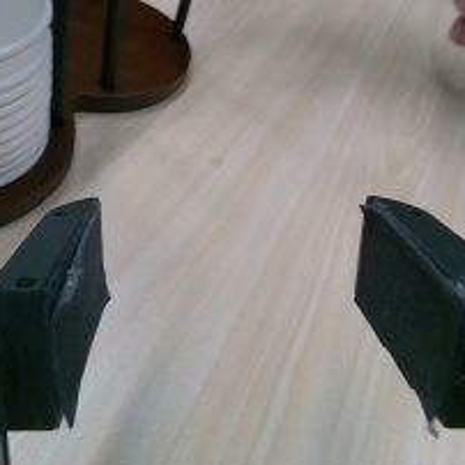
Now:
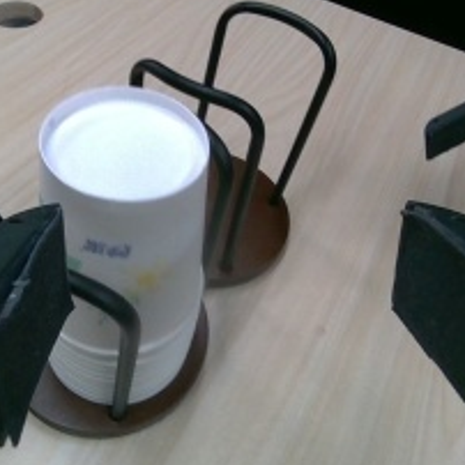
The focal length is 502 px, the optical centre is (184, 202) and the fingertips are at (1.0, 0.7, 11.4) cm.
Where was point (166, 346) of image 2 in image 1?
out of view
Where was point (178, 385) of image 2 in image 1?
[25, 186]
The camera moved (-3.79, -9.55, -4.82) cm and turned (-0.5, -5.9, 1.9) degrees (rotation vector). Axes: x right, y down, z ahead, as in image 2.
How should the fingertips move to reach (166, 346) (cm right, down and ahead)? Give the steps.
Match in image 1: out of view, so can't triangulate
Depth by eye: about 20.6 cm
Right of the camera = (x - centre x) * depth / focal length = (166 - 184) * 20.6 / 502 = -0.7 cm
Down from the camera = (y - centre y) * depth / focal length = (346 - 202) * 20.6 / 502 = 5.9 cm
Offset = (right, down, depth) - fingertips = (-0.7, 5.9, 20.6) - (1.0, 0.7, 11.4) = (-1.7, 5.2, 9.2) cm
Between the fingers? no
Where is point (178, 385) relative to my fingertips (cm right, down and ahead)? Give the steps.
Match in image 1: (25, 186)
Lens distortion: small
Without the rotation = (25, 186) rotated by (0.5, 5.9, -1.9) degrees = (80, 186)
Shift in y = 186 - 385 = -199 px
Pixels from centre = 186 - 202 = -16 px
Depth = (focal length * move down - pixels from centre * move ahead) / shift = (502 * (-9.55) - (-16) * (-4.82)) / (-199) = (-4794.1 - 77.12) / (-199) = -4871.22 / (-199) = 24.5 cm
Right of the camera = (x - centre x) * depth / focal length = (178 - 184) * 24.5 / 502 = -0.3 cm
Down from the camera = (y - centre y) * depth / focal length = (385 - 202) * 24.5 / 502 = 8.9 cm
Offset = (right, down, depth) - fingertips = (-0.3, 8.9, 24.5) - (1.0, 0.7, 11.4) = (-1.3, 8.2, 13.1) cm
Between the fingers? no
